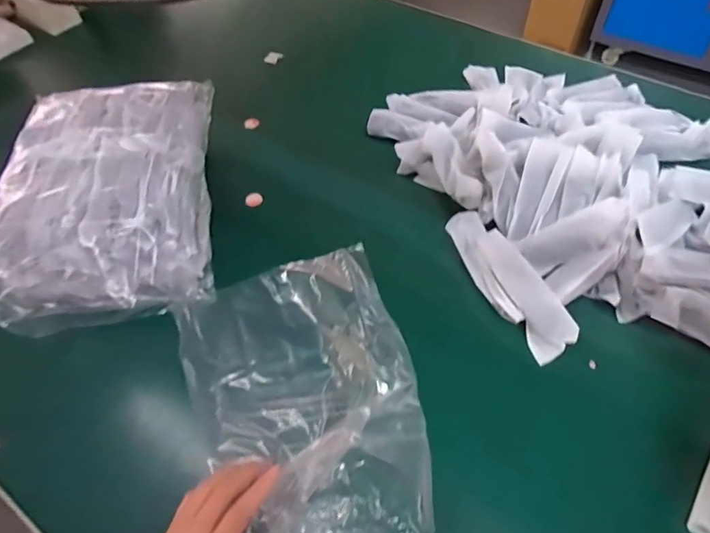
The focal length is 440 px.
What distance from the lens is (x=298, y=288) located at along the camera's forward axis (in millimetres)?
556

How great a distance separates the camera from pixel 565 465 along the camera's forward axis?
23.65 inches

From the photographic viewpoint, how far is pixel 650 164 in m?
0.581

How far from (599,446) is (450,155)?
1.451ft

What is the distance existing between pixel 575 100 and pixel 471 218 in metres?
0.311

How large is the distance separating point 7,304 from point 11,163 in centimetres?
16.0

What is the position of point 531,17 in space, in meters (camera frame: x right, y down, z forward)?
(0.837, -1.177, 2.032)

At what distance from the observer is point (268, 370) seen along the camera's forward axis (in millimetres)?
503

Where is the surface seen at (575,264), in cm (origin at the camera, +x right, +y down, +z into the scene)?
(26.3, -0.2, 51.2)

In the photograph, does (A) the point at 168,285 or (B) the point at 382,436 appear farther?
(A) the point at 168,285

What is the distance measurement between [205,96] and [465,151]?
0.379m

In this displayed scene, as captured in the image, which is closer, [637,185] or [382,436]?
[382,436]

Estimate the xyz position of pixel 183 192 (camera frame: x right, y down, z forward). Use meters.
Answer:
(-0.197, -0.087, 0.530)

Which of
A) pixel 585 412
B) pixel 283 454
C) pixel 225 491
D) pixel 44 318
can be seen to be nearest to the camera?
pixel 225 491

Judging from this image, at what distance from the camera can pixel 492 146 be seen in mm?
581

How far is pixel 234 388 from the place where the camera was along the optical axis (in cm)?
49.7

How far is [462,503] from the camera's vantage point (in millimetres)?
661

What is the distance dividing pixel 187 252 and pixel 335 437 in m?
0.257

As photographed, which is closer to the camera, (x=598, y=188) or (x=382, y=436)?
(x=382, y=436)

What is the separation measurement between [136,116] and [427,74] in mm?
525

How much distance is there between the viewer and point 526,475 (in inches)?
25.03

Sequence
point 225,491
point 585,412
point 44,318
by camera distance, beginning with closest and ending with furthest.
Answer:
point 225,491, point 44,318, point 585,412

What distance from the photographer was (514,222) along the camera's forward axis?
0.560 meters
